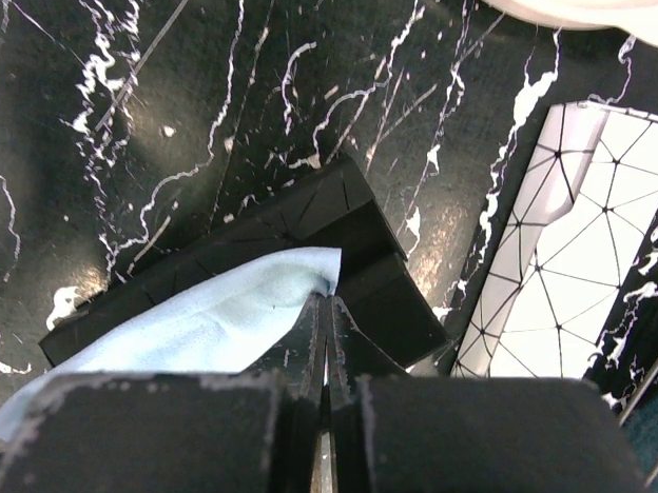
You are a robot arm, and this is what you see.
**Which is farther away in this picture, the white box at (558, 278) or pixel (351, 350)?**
white box at (558, 278)

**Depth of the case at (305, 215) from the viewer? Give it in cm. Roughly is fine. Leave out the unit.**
17

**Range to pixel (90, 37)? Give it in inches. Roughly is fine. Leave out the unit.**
7

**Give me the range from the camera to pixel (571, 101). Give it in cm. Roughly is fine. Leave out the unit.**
20

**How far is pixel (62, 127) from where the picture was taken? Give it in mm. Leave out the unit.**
179

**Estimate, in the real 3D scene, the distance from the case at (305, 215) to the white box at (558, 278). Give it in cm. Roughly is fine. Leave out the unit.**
12

